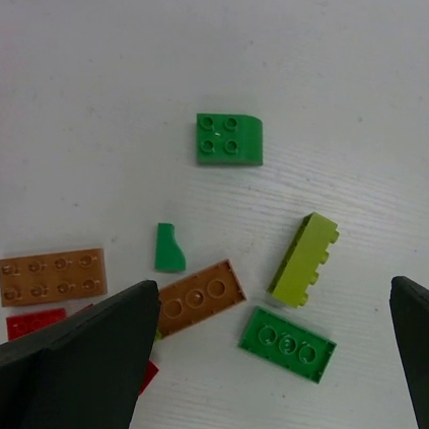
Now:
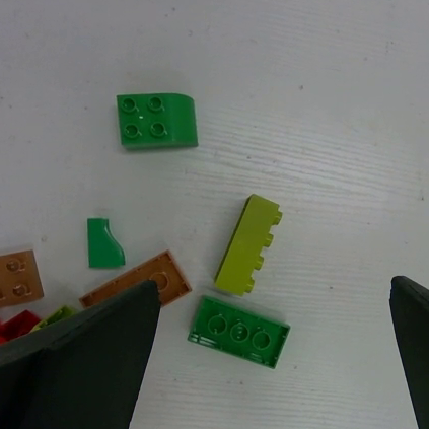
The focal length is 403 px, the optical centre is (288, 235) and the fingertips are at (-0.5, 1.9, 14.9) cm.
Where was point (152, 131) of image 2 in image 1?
[226, 147]
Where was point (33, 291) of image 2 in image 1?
[99, 287]
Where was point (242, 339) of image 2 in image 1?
[290, 351]
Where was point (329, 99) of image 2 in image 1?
[385, 133]
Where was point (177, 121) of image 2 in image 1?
[248, 140]
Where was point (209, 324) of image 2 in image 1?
[260, 333]
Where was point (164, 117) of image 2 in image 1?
[237, 135]
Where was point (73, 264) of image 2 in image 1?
[139, 265]
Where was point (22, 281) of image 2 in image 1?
[90, 276]
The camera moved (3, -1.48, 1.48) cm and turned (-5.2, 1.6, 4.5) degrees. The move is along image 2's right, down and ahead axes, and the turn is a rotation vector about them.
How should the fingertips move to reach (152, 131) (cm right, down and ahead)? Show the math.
Same point in image 1: (226, 147)
Lens distortion: small
Without the rotation = (226, 147) rotated by (5.2, -1.6, -4.5) degrees = (204, 113)
Parallax in x = 204 − 152 = 52 px
Pixels from centre = 204 − 288 = -84 px
Depth = (focal length × move right − pixels from centre × move ahead) / parallax = (403 × 3 − (-84) × 1.48) / 52 = (1209 − (-124.32)) / 52 = 1333.32 / 52 = 25.6 cm
Right of the camera = (x − centre x) × depth / focal length = (152 − 288) × 25.6 / 403 = -8.6 cm
Down from the camera = (y − centre y) × depth / focal length = (131 − 235) × 25.6 / 403 = -6.6 cm
Offset = (right, down, depth) − fingertips = (-8.6, -6.6, 25.6) − (-0.5, 1.9, 14.9) = (-8.1, -8.5, 10.7) cm
Would the fingertips close on that exact spot? no
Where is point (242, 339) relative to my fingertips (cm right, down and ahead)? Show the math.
Same point in image 1: (290, 351)
Lens distortion: small
Without the rotation = (290, 351) rotated by (5.2, -1.6, -4.5) degrees = (286, 312)
Parallax in x = 286 − 242 = 44 px
Pixels from centre = 286 − 288 = -2 px
Depth = (focal length × move right − pixels from centre × move ahead) / parallax = (403 × 3 − (-2) × 1.48) / 44 = (1209 − (-2.96)) / 44 = 1211.96 / 44 = 27.5 cm
Right of the camera = (x − centre x) × depth / focal length = (242 − 288) × 27.5 / 403 = -3.1 cm
Down from the camera = (y − centre y) × depth / focal length = (339 − 235) × 27.5 / 403 = 7.1 cm
Offset = (right, down, depth) − fingertips = (-3.1, 7.1, 27.5) − (-0.5, 1.9, 14.9) = (-2.6, 5.2, 12.6) cm
Would the fingertips close on that exact spot? no
